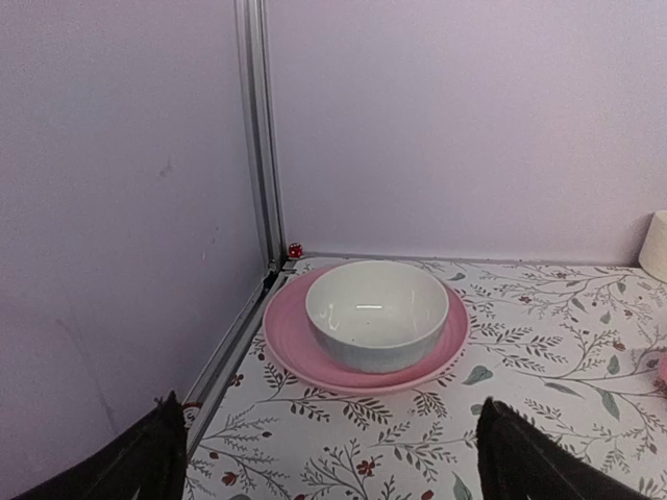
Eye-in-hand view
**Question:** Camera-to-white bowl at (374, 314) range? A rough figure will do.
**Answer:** roughly 322 millimetres

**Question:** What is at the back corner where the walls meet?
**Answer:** It is a small red object, roughly cube-shaped.

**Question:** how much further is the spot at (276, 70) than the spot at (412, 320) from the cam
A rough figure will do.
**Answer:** roughly 120 millimetres

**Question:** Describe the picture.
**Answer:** A white bowl sits on a pink plate on a surface with a leafy floral pattern, with plain pale walls behind and to the left, and dark gripper fingers at the bottom.

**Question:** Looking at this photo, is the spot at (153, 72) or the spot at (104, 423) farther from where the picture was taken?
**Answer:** the spot at (153, 72)

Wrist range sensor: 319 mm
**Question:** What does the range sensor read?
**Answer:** 319 mm

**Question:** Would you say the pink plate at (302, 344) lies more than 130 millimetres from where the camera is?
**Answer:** yes

